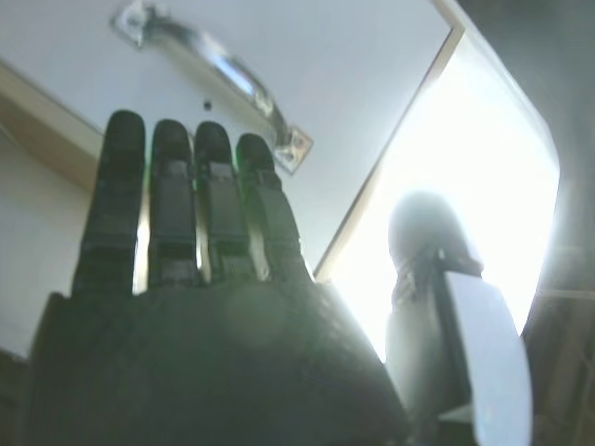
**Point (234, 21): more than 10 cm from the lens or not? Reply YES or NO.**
YES

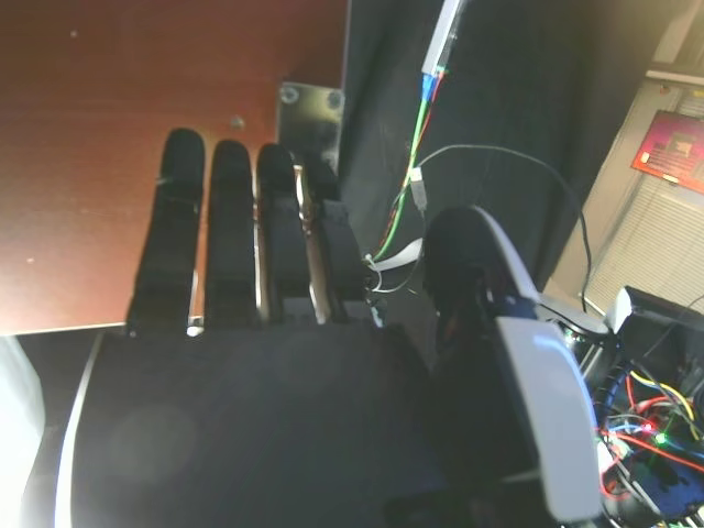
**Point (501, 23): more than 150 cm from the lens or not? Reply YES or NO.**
NO

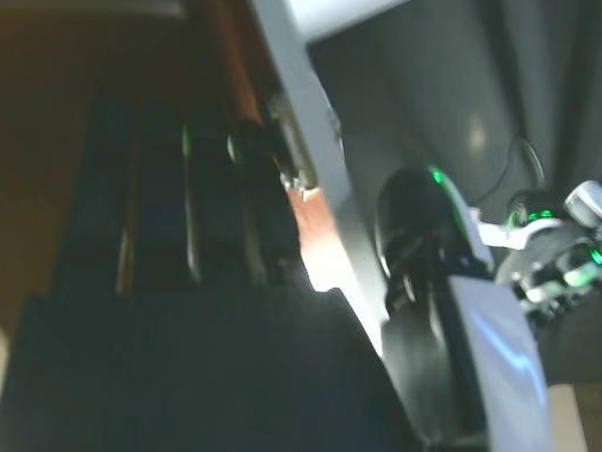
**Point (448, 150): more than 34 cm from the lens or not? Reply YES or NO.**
YES

